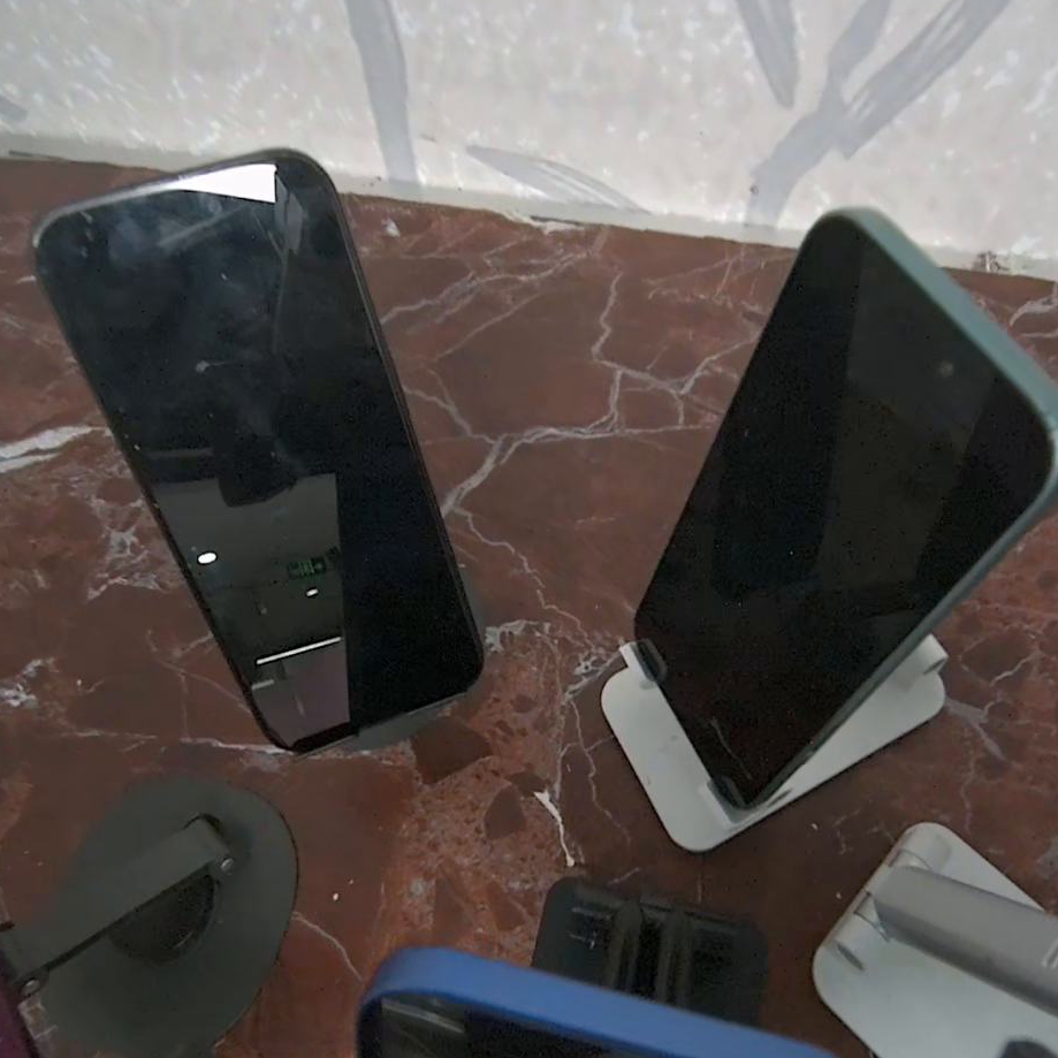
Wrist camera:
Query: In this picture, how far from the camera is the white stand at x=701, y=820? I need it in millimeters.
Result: 256 millimeters
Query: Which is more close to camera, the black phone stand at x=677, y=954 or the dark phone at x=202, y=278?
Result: the dark phone
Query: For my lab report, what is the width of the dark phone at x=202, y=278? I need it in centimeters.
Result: 7.1 centimeters
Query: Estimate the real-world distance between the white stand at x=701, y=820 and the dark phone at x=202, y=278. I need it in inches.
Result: 7.9 inches
